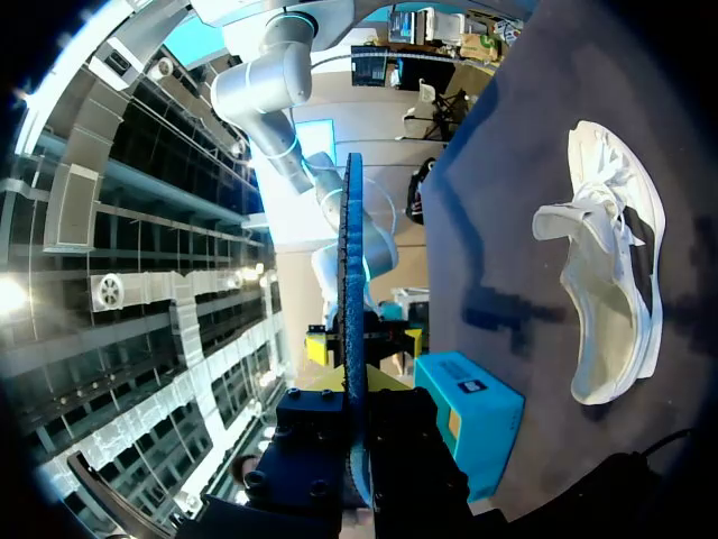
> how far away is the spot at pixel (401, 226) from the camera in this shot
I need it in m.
2.3
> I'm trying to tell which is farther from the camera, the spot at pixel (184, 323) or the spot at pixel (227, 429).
spot at pixel (227, 429)
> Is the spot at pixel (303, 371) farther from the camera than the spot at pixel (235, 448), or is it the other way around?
spot at pixel (235, 448)
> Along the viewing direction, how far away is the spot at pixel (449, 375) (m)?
0.5
